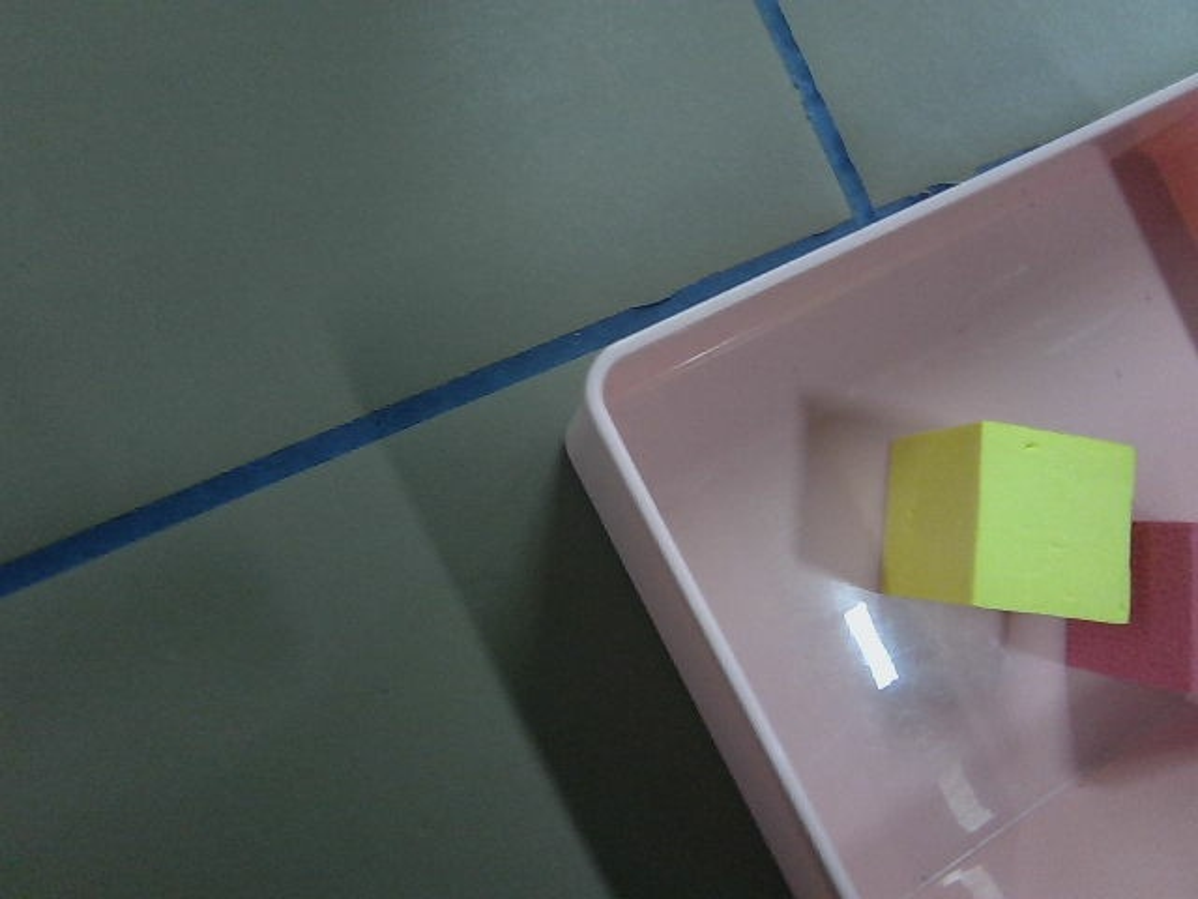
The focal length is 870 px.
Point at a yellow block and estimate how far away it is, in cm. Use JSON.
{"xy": [1008, 515], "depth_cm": 29.3}
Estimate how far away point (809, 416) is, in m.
0.35
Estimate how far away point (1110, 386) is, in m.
0.38
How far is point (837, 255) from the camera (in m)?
0.24
